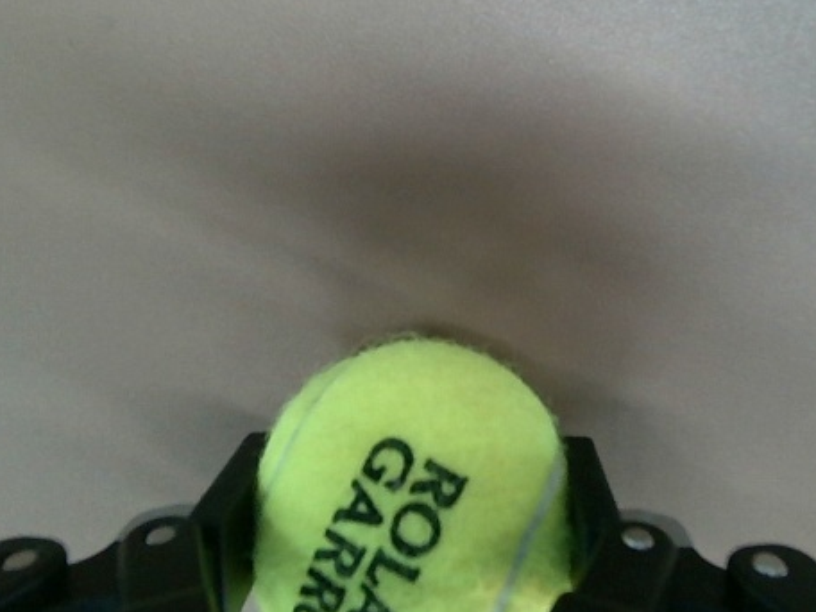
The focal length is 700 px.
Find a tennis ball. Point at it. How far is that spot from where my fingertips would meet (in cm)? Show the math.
Where the fingertips would meet: at (424, 469), depth ≈ 16.4 cm
Tennis ball: at (416, 527), depth ≈ 12.2 cm
Forward = object depth − fingertip depth = 12.2 − 16.4 = -4.2 cm
Right of the fingertips ≈ 0.1 cm
Down from the fingertips ≈ -0.5 cm
Straight-line distance = √(forward² + right² + down²) = √((-4.2)² + 0.1² + (-0.5)²) = 4.2 cm
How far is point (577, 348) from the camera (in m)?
0.16
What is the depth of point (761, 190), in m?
0.15
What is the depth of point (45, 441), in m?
0.18
